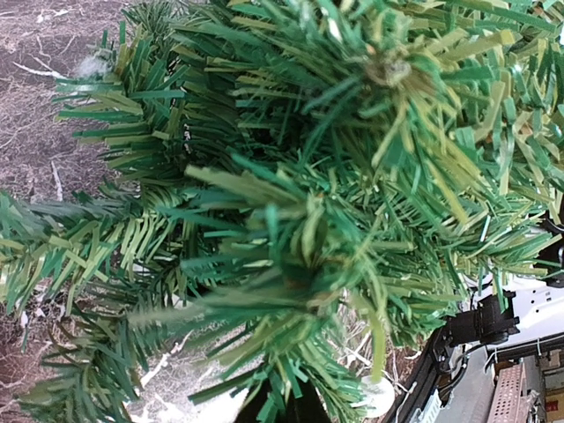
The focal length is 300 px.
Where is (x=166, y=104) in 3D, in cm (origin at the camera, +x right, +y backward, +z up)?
(-3.2, -8.2, 3.2)

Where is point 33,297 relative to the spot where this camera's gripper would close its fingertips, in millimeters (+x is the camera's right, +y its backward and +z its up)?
(-169, -65, -5)

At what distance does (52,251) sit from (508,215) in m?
0.140

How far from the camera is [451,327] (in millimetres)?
475

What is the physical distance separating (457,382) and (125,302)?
0.605 meters

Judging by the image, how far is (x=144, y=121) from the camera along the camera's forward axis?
0.082 m

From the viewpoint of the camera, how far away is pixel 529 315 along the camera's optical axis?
1.161 ft

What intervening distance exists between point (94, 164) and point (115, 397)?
20.0cm

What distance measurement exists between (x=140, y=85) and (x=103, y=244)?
1.85 inches

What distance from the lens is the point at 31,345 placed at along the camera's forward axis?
14.4cm

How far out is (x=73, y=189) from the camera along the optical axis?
0.202 meters

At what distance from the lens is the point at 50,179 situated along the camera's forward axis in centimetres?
19.2

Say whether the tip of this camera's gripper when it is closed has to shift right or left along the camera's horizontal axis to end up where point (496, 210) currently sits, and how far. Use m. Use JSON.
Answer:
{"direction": "right", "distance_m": 0.072}

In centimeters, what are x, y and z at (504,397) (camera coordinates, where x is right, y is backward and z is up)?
(62.4, -54.5, -50.0)

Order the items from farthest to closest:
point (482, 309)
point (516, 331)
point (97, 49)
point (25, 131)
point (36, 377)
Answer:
point (482, 309) > point (516, 331) > point (97, 49) > point (25, 131) > point (36, 377)

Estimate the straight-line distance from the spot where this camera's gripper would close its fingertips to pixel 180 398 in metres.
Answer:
0.156

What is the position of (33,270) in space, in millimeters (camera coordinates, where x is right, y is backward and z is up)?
(-66, -63, -16)

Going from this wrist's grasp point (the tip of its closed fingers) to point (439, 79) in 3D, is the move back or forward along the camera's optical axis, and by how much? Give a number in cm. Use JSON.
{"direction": "back", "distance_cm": 4.6}

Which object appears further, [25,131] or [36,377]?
[25,131]

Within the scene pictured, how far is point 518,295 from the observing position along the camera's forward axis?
1.259ft

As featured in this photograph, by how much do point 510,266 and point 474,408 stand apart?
70.4 centimetres

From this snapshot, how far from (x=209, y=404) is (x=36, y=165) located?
23.7cm

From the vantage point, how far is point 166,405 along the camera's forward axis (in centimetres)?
18.7

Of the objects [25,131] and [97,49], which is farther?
[97,49]

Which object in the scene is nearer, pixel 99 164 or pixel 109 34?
pixel 99 164

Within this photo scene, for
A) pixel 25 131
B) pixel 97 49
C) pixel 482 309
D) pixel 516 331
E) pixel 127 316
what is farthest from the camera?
pixel 482 309

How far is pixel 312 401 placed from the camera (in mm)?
67
